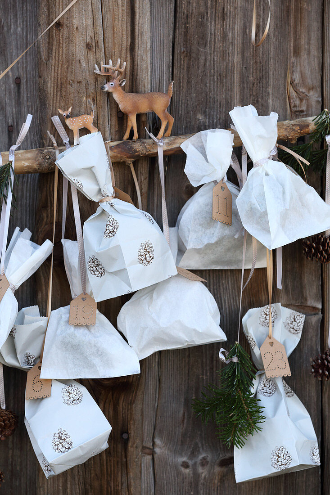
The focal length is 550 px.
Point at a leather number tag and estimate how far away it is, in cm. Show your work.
Pixel: (222, 203)
Edge pixels: (220, 181), (223, 222)
Apparent span = √((223 − 220)² + (222 − 181)²) = 41 px
Physical span ≈ 5.3 cm
Depth = focal length × physical span / apparent span = 550 × 5.3 / 41 = 71.1 cm
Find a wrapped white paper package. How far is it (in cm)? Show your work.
Pixel: (278, 405)
Edge pixels: (274, 305), (277, 473)
Apparent span = √((277 − 274)² + (473 − 305)²) = 168 px
Physical span ≈ 21.5 cm
Depth = focal length × physical span / apparent span = 550 × 21.5 / 168 = 70.4 cm
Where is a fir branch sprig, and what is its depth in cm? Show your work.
Pixel: (232, 401)
Edge pixels: (228, 446), (236, 342)
Apparent span = √((236 − 228)² + (446 − 342)²) = 104 px
Physical span ≈ 13.0 cm
Depth = focal length × physical span / apparent span = 550 × 13.0 / 104 = 68.8 cm
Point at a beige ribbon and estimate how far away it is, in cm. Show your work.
Pixel: (51, 267)
Edge pixels: (41, 362), (53, 137)
Apparent span = √((53 − 41)² + (362 − 137)²) = 225 px
Physical span ≈ 29.3 cm
Depth = focal length × physical span / apparent span = 550 × 29.3 / 225 = 71.6 cm
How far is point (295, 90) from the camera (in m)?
0.757
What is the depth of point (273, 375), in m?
0.692
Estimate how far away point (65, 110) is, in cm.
74.7
